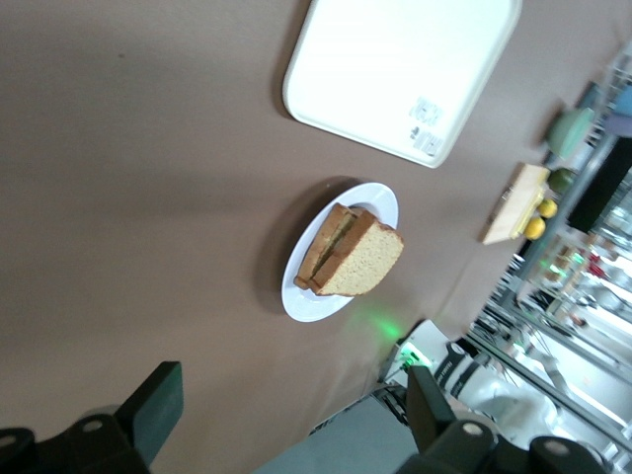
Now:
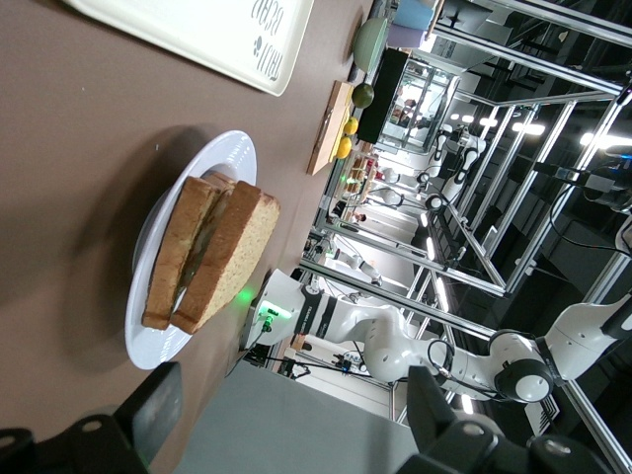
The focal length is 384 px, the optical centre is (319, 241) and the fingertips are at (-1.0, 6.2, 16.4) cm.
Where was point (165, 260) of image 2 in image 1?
[314, 247]
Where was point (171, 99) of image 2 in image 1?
[341, 160]
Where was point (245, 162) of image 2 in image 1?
[386, 206]
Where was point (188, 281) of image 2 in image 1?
[323, 263]
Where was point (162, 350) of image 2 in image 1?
[301, 306]
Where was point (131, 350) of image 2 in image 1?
[284, 296]
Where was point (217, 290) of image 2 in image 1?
[338, 274]
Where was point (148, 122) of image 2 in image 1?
[325, 171]
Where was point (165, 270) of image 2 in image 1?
[312, 253]
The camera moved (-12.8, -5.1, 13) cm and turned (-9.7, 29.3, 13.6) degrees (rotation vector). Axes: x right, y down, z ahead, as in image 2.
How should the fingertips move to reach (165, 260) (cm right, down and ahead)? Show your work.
Match in image 1: (314, 247)
Lens distortion: small
Corrected for the turn = (314, 247) rotated by (9.7, -29.3, -13.6) degrees = (90, 204)
Parallax in x = 90 - 165 = -75 px
Pixels from centre = 90 - 319 = -229 px
Depth = (focal length * move right - pixels from centre * move ahead) / parallax = (384 * (-12.8) - (-229) * 13) / (-75) = (-4915.2 - (-2977)) / (-75) = -1938.2 / (-75) = 25.8 cm
Right of the camera = (x - centre x) * depth / focal length = (165 - 319) * 25.8 / 384 = -10.3 cm
Down from the camera = (y - centre y) * depth / focal length = (260 - 241) * 25.8 / 384 = 1.3 cm
From the fingertips = (right, down, depth) - fingertips = (-10.3, 1.3, 25.8) - (-1.0, 6.2, 16.4) = (-9.3, -4.9, 9.4) cm
Between the fingers? no
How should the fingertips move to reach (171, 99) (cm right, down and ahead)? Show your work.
Match in image 1: (341, 160)
Lens distortion: small
Corrected for the turn = (341, 160) rotated by (9.7, -29.3, -13.6) degrees = (94, 95)
Parallax in x = 94 - 171 = -77 px
Pixels from centre = 94 - 319 = -225 px
Depth = (focal length * move right - pixels from centre * move ahead) / parallax = (384 * (-12.8) - (-225) * 13) / (-77) = (-4915.2 - (-2925)) / (-77) = -1990.2 / (-77) = 25.8 cm
Right of the camera = (x - centre x) * depth / focal length = (171 - 319) * 25.8 / 384 = -9.9 cm
Down from the camera = (y - centre y) * depth / focal length = (99 - 241) * 25.8 / 384 = -9.5 cm
From the fingertips = (right, down, depth) - fingertips = (-9.9, -9.5, 25.8) - (-1.0, 6.2, 16.4) = (-8.9, -15.7, 9.4) cm
Between the fingers? no
